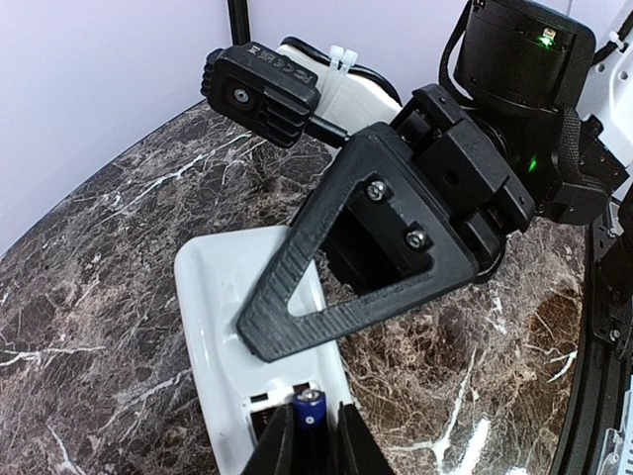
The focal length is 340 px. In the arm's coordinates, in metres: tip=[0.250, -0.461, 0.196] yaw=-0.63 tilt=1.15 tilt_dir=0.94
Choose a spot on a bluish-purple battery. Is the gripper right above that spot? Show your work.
Bluish-purple battery: at (308, 408)
Spot straight below the gripper: (315, 462)
Gap right in the image ≈ -0.002 m
Gap up in the image ≈ 0.001 m
Image right, in the arm's axes = (cos(yaw), sin(yaw)) = (cos(-0.63), sin(-0.63)) = (0.808, -0.589)
Image up, in the arm's axes = (-sin(yaw), cos(yaw)) = (0.589, 0.808)
Move = gap right × image right + gap up × image up = -0.002 × (0.808, -0.589) + 0.001 × (0.589, 0.808) = (-0.001, 0.002) m
New position = tip + move = (0.250, -0.461) + (-0.001, 0.002) = (0.249, -0.459) m
Distance to move = √((-0.001)² + 0.002²) = 0.002 m
Lined up (within 0.02 m)? 0.002 < 0.02, so yes
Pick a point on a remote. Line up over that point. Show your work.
Remote: at (223, 317)
Spot straight below the gripper: (315, 462)
Gap right in the image ≈ -0.027 m
Gap up in the image ≈ 0.026 m
Image right, in the arm's axes = (cos(yaw), sin(yaw)) = (cos(-0.63), sin(-0.63)) = (0.808, -0.589)
Image up, in the arm's axes = (-sin(yaw), cos(yaw)) = (0.589, 0.808)
Move = gap right × image right + gap up × image up = -0.027 × (0.808, -0.589) + 0.026 × (0.589, 0.808) = (-0.007, 0.037) m
New position = tip + move = (0.250, -0.461) + (-0.007, 0.037) = (0.243, -0.424) m
Distance to move = √((-0.007)² + 0.037²) = 0.038 m
Already lined up (within 0.02 m)? 0.038 ≥ 0.02, so no
